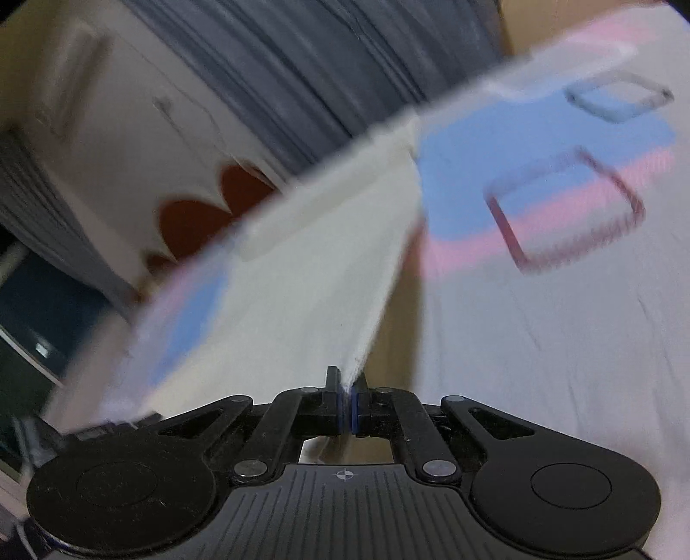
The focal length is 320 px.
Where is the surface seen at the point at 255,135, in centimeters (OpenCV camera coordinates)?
(-45.2, -81.8, 142.3)

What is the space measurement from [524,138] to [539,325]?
0.238 m

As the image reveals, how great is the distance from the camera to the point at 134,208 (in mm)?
1857

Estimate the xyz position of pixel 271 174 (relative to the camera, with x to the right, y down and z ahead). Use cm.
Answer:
(-39.6, -65.4, 158.2)

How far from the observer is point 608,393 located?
0.114m

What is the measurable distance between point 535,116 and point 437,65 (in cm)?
103.1

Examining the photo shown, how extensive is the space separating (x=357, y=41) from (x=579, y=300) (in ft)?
4.601

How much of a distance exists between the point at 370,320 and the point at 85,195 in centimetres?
270.7

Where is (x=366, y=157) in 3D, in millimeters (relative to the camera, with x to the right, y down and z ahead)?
(37, -251, 534)

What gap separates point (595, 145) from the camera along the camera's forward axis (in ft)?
0.665

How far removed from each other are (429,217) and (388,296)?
100 mm

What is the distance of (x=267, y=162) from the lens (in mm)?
1551

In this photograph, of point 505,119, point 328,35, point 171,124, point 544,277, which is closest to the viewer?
point 544,277

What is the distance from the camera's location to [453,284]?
234 millimetres

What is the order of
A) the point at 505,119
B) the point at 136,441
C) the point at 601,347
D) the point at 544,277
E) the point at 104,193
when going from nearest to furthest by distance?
the point at 136,441, the point at 601,347, the point at 544,277, the point at 505,119, the point at 104,193

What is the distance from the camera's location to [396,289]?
0.891 ft

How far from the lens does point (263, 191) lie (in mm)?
1632

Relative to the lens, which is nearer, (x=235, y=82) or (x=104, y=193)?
(x=235, y=82)

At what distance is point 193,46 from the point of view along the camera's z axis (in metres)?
1.030

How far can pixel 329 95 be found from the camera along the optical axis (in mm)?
1207

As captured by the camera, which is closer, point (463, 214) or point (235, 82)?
point (463, 214)

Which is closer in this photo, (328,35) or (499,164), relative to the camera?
(499,164)

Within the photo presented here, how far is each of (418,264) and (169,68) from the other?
1.794 m
